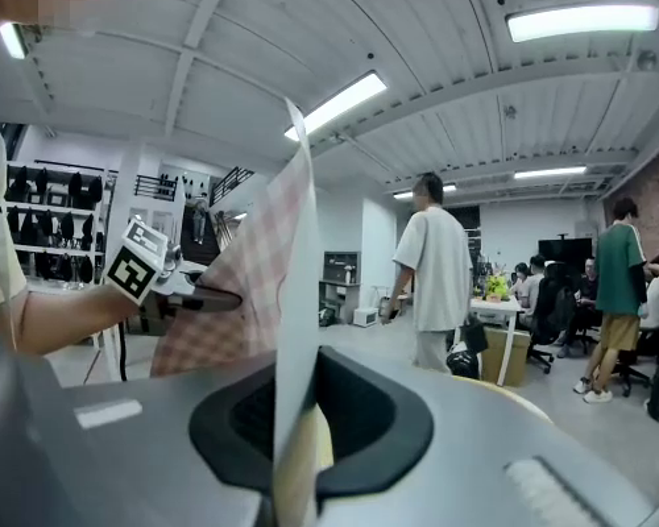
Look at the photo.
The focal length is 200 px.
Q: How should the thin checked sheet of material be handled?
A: Grip it gently near an edge and move it slowly so it doesn't crease or tear.
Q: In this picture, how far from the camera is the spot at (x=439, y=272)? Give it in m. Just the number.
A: 0.98
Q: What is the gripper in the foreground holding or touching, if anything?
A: It is holding a thin, pale sheet with a pink checked pattern on one side.
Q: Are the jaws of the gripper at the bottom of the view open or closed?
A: Closed or nearly closed
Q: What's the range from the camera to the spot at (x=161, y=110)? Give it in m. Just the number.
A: 1.58
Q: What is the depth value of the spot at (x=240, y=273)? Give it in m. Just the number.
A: 0.27
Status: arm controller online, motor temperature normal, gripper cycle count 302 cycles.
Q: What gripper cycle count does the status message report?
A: The status message reports a gripper cycle count of 302 cycles.
